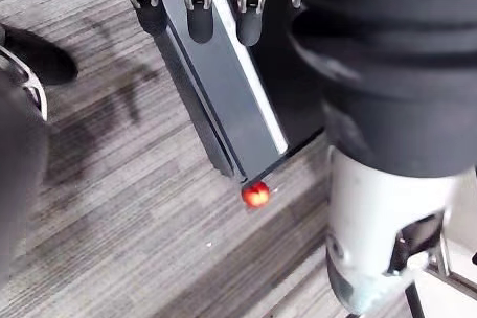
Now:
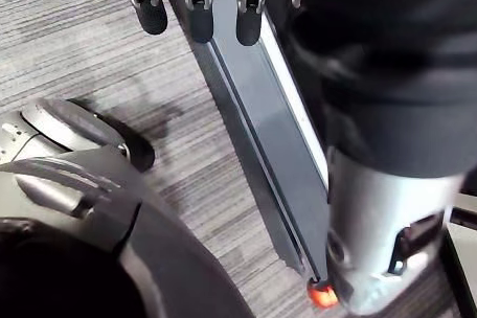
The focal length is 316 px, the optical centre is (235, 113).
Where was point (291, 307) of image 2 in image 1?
[226, 209]
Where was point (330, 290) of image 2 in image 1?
[260, 191]
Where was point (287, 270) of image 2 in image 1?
[222, 178]
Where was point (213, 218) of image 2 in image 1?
[146, 132]
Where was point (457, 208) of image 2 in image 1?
hidden
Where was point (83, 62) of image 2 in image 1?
out of view
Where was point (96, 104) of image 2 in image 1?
out of view
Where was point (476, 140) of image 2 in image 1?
on the gripper
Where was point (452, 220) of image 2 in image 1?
hidden
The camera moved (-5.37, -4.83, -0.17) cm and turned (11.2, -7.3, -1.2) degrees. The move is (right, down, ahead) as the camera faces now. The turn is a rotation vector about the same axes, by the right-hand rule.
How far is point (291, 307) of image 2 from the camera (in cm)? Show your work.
In image 1: (226, 209)
Lens distortion: small
With the camera's turn undone = (226, 209) rotated by (-11.2, 7.3, 1.2) degrees = (265, 283)
Parallax in x = 265 - 291 = -26 px
Pixels from centre = 265 - 235 = 30 px
Depth = (focal length · move right - pixels from centre · move ahead) / parallax = (316 · (-5.37) - 30 · (-0.17)) / (-26) = (-1696.92 - (-5.1)) / (-26) = -1691.82 / (-26) = 65.1 cm
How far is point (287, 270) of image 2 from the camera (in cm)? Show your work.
In image 1: (222, 178)
Lens distortion: small
With the camera's turn undone = (222, 178) rotated by (-11.2, 7.3, 1.2) degrees = (261, 246)
Parallax in x = 261 - 287 = -26 px
Pixels from centre = 261 - 235 = 26 px
Depth = (focal length · move right - pixels from centre · move ahead) / parallax = (316 · (-5.37) - 26 · (-0.17)) / (-26) = (-1696.92 - (-4.42)) / (-26) = -1692.5 / (-26) = 65.1 cm
